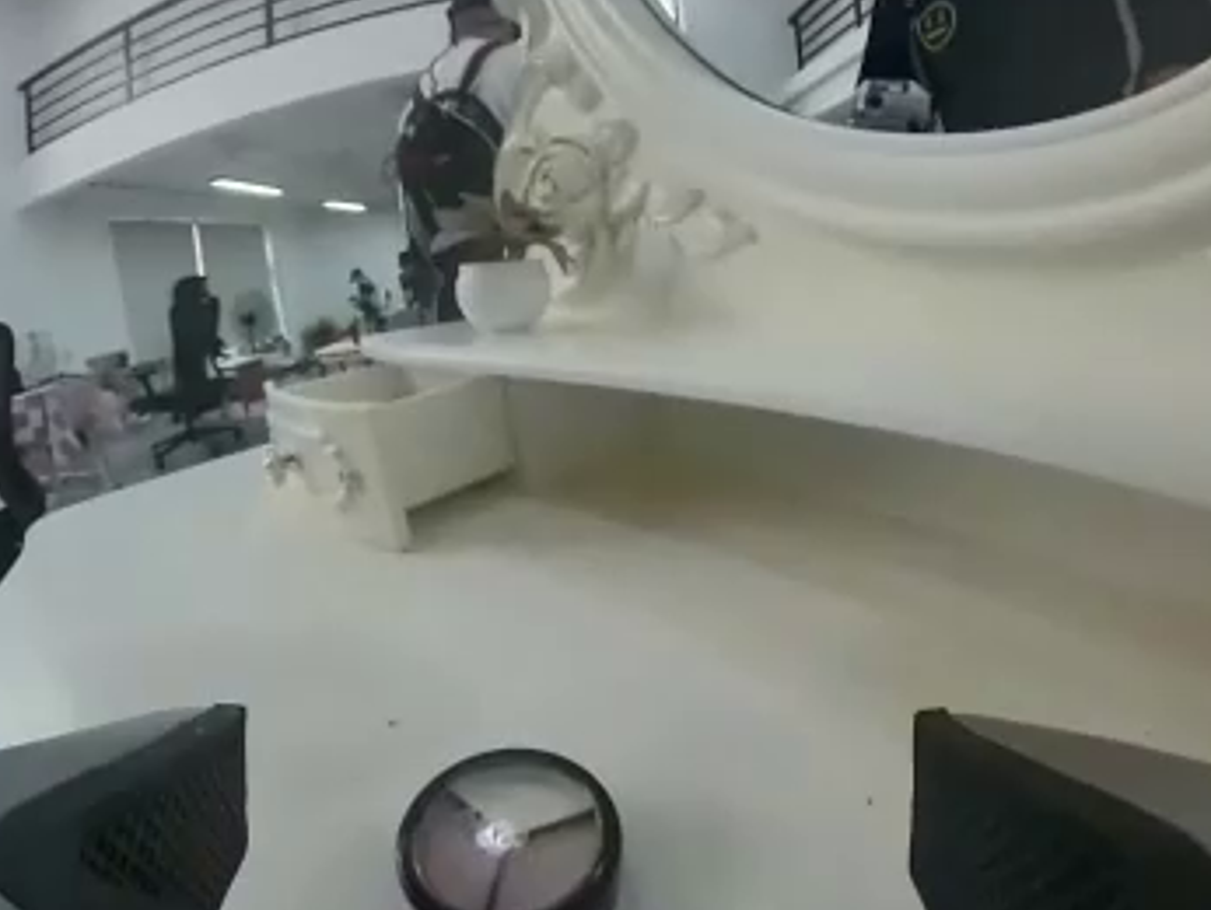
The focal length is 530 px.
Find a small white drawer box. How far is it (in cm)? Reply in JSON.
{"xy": [386, 442], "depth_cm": 23.6}
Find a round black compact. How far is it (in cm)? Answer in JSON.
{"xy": [505, 855], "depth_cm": 8.8}
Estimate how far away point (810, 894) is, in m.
0.09
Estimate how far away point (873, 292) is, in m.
0.22
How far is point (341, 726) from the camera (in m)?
0.14
